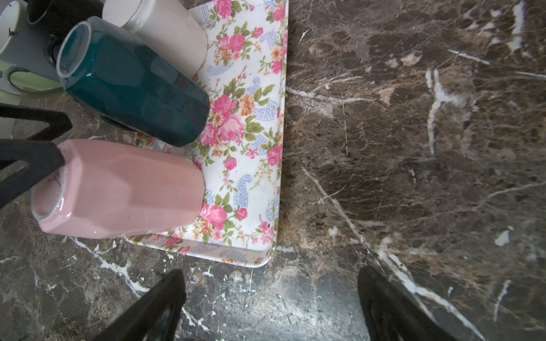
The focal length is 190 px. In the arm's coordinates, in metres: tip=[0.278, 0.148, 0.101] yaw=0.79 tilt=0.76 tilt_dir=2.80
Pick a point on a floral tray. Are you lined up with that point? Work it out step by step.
Floral tray: at (236, 152)
Going straight down, the gripper lands at: (307, 246)
Offset right in the image ≈ -0.077 m
Offset up in the image ≈ 0.092 m
Image right, in the arm's axes = (cos(yaw), sin(yaw)) = (cos(0.79), sin(0.79)) = (0.704, 0.710)
Image up, in the arm's axes = (-sin(yaw), cos(yaw)) = (-0.710, 0.704)
Move = offset right · image right + offset up · image up = -0.077 · (0.704, 0.710) + 0.092 · (-0.710, 0.704) = (-0.120, 0.010) m
New position = tip + move = (0.278, 0.148) + (-0.120, 0.010) = (0.158, 0.158) m
Distance to move = √((-0.120)² + 0.010²) = 0.120 m
Lined up (within 0.02 m)? 0.120 ≥ 0.02, so no
